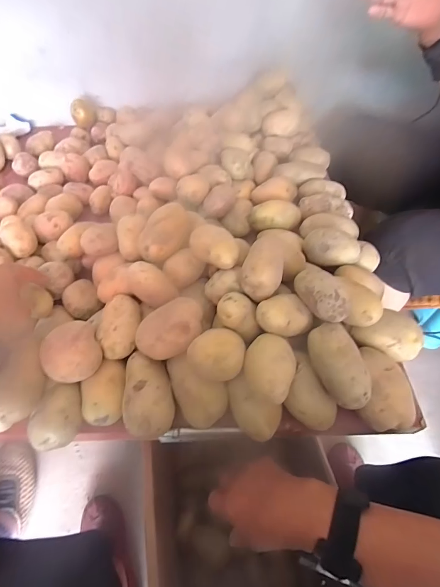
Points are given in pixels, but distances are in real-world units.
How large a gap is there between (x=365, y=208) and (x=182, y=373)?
27.95 inches

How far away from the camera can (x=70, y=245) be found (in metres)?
0.444

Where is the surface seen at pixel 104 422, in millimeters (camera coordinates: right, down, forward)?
(-127, 143, 337)

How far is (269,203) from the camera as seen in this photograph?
0.501 meters

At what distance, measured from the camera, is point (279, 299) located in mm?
336

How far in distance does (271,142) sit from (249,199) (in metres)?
0.173

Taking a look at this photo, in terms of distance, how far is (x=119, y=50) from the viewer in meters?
0.690

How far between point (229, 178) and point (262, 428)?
0.417 metres

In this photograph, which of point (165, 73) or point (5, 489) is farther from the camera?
point (165, 73)

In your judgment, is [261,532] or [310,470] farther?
[310,470]

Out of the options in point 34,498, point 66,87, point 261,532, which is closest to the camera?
point 261,532

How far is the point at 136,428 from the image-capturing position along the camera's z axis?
0.311 m

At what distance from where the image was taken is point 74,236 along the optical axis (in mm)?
443

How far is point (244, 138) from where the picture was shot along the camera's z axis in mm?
589

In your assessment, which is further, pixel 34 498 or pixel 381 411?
pixel 34 498

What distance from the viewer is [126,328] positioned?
358 mm

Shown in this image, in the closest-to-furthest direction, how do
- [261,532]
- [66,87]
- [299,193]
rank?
[261,532] → [299,193] → [66,87]

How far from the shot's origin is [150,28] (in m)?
0.674

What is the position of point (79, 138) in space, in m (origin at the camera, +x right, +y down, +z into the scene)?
(-0.324, -0.359, 0.704)

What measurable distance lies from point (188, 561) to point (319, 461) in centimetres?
31.2

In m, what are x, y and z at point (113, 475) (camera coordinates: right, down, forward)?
(-0.242, 0.415, 0.693)

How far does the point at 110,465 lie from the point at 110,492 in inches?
2.07

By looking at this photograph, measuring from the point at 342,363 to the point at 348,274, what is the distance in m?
0.158
